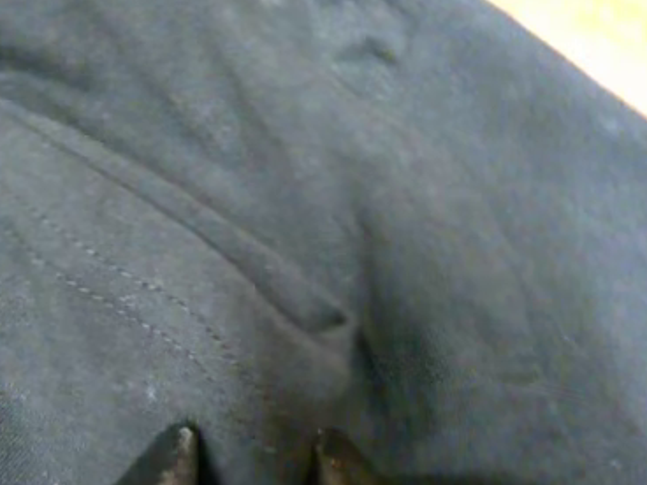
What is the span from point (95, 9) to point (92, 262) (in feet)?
0.18

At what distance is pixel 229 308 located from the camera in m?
0.10

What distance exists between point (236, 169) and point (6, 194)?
1.83 inches

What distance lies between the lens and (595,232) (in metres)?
0.12

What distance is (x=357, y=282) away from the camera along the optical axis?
0.11m

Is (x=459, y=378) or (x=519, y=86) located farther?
(x=519, y=86)

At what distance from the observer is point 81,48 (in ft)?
0.39

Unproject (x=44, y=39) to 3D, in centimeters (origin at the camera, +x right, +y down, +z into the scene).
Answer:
(-6.2, -4.5, 12.0)

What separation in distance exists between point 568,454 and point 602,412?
0.034 feet

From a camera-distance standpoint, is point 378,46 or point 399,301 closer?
point 399,301

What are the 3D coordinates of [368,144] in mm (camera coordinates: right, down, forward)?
(8, -19, 113)

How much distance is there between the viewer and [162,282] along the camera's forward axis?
102 millimetres

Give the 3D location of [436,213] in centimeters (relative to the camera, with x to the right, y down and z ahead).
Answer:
(2.1, -0.5, 11.0)

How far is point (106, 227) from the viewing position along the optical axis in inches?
4.12

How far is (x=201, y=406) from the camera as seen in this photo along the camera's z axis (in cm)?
9.7

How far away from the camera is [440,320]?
10.5cm

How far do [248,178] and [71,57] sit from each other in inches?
1.99

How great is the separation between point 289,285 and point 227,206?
2.0cm

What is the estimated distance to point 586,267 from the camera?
0.12m

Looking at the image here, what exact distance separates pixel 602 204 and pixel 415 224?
4.2 centimetres

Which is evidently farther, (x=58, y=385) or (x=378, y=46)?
(x=378, y=46)
